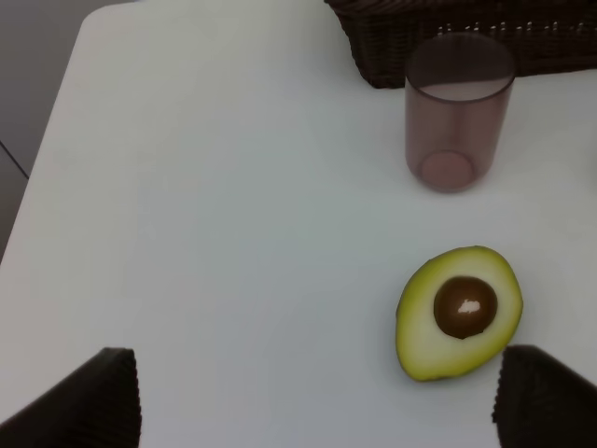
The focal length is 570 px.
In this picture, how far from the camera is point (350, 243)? Around 41.5 centimetres.
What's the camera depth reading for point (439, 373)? Around 32.3 centimetres.
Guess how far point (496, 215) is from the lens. Around 41.3 centimetres.
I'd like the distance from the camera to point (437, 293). Around 33.8 centimetres.
